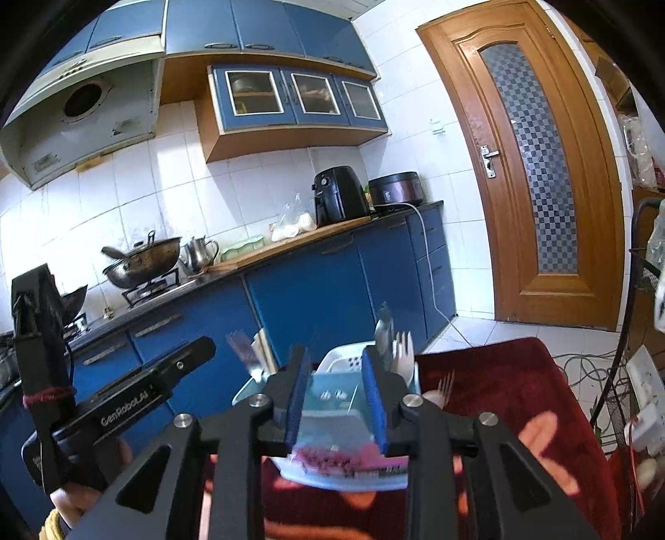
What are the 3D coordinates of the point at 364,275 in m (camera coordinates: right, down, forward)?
(0.129, -0.052, 1.039)

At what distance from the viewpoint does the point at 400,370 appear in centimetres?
22.9

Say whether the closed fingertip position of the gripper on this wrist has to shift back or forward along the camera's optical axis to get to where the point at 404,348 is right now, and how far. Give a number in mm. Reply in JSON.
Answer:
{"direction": "forward", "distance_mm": 104}

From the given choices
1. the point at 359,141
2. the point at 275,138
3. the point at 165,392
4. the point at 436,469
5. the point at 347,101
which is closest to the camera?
the point at 436,469

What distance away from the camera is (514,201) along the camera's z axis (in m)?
1.031

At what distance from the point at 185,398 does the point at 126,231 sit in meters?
0.796

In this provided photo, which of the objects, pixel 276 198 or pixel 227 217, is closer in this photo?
pixel 227 217

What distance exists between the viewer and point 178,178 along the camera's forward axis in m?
0.980

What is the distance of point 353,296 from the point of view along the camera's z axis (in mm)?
1003

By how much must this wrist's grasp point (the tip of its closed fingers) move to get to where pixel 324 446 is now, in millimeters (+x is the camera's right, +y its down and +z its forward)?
(-9, 116, 83)

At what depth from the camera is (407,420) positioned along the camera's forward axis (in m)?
0.077

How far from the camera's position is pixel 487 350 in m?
0.399

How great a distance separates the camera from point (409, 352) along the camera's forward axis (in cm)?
23.0

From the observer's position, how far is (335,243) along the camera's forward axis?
92.7cm

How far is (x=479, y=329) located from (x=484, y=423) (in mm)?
1582

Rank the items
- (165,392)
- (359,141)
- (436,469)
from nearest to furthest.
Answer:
(436,469)
(165,392)
(359,141)

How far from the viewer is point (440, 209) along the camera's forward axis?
4.705 ft

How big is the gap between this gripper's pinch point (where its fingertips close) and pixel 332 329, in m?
0.824

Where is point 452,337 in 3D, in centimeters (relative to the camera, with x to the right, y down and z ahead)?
(72.9, 30.0, 142.0)

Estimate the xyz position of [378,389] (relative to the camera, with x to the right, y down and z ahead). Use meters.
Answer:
(0.018, 0.039, 0.093)

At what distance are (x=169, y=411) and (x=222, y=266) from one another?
49.4 centimetres

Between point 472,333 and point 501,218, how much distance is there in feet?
2.306

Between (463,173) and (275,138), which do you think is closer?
(275,138)

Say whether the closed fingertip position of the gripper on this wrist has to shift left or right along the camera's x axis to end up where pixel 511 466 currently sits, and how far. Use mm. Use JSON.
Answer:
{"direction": "right", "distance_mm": 56}

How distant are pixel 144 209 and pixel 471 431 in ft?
4.243

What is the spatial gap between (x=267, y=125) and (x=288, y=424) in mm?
1174

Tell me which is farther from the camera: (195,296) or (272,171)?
(272,171)
